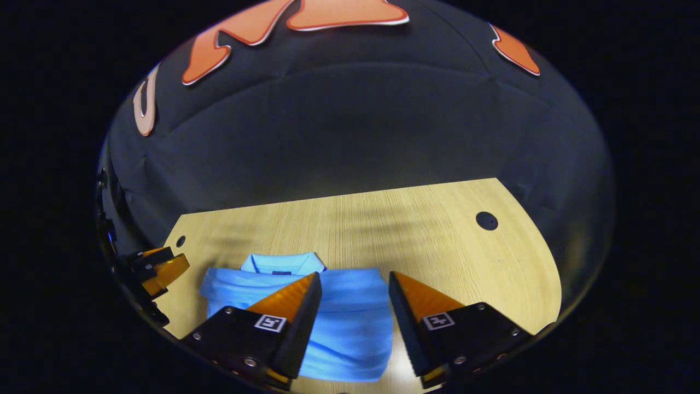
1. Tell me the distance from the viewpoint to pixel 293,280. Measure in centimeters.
24.2
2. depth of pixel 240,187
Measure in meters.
0.346
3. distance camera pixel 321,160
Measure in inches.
11.7
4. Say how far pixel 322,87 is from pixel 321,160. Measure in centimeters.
14.4
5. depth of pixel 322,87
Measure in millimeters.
186
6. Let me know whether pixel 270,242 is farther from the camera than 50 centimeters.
No.
